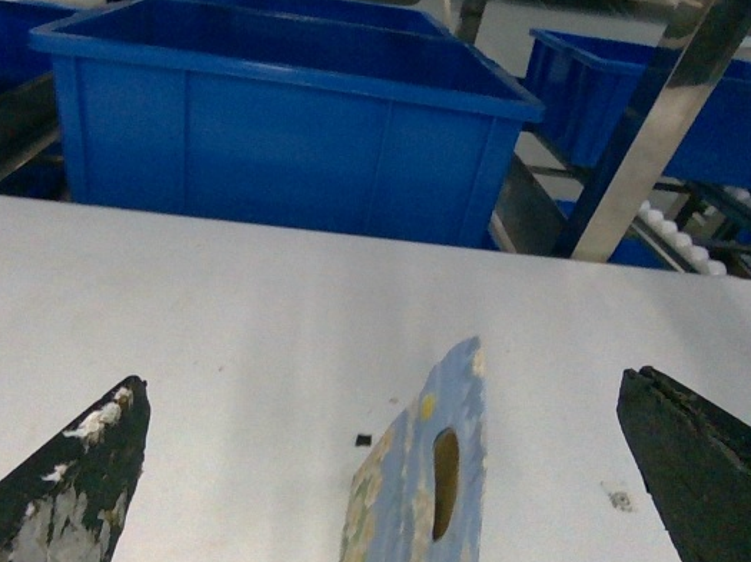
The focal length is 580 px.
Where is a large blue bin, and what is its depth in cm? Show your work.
Position in the image: (205, 109)
Edges: (58, 92), (513, 146)
Span in pixels = √((513 - 58)² + (146 - 92)²) = 458 px
Physical span ≈ 43.8 cm
Depth = focal length × physical span / span in pixels = 580 × 43.8 / 458 = 55.5 cm
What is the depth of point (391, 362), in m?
0.430
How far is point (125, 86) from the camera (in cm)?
53.0
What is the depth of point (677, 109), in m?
0.451
